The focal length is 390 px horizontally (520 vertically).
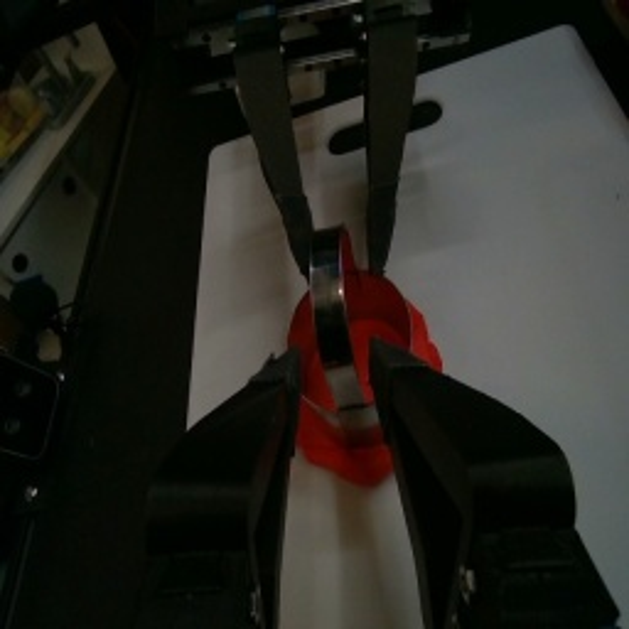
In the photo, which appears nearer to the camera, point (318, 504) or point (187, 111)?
point (318, 504)

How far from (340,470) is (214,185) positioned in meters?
0.20

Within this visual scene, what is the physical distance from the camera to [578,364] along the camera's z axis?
0.18 metres

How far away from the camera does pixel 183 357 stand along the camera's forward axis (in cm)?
24.1

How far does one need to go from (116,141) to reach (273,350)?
10.35 inches

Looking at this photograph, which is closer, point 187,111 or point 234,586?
point 234,586

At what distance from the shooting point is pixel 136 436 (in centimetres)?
22.6

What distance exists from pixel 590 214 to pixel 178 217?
0.27 metres

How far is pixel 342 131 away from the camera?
287mm

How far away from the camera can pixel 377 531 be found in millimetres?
171

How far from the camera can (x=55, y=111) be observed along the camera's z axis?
1037mm

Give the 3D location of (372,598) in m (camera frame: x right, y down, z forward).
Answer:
(0.025, 0.089, 0.161)

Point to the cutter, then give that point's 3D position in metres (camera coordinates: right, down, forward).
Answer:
(337, 308), at (0.009, -0.002, 0.137)

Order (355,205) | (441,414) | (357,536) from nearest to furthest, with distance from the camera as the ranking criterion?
(441,414)
(357,536)
(355,205)

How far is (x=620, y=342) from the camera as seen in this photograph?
0.18 metres

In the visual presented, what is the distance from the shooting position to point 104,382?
0.25 m

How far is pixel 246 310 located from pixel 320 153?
0.352 feet

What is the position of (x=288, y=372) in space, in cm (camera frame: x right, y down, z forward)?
(-0.7, 1.3, 11.8)
